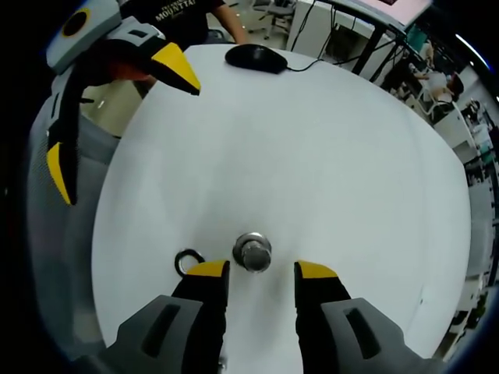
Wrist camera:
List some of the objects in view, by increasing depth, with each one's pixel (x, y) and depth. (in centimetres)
- silver metal cylinder: [252, 251]; 9.7 cm
- black ring: [192, 252]; 15.2 cm
- black computer mouse: [253, 57]; 21.1 cm

